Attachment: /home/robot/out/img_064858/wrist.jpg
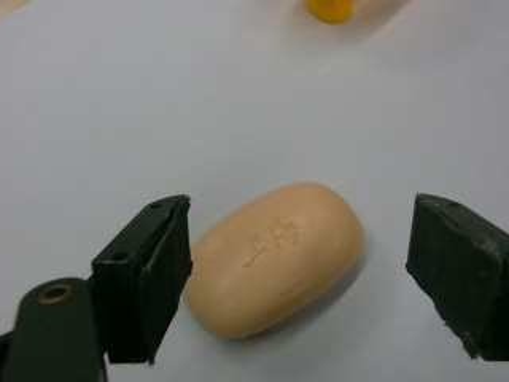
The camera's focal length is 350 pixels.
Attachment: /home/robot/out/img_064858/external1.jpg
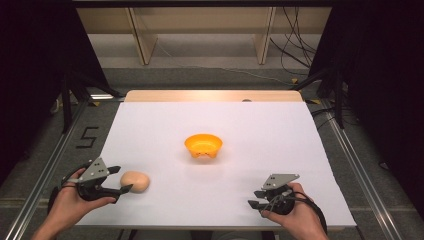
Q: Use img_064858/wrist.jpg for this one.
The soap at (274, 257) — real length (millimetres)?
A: 93 millimeters
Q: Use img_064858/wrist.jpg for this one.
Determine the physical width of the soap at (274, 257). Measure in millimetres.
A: 58 millimeters
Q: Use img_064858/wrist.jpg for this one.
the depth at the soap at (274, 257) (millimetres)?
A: 160 millimeters
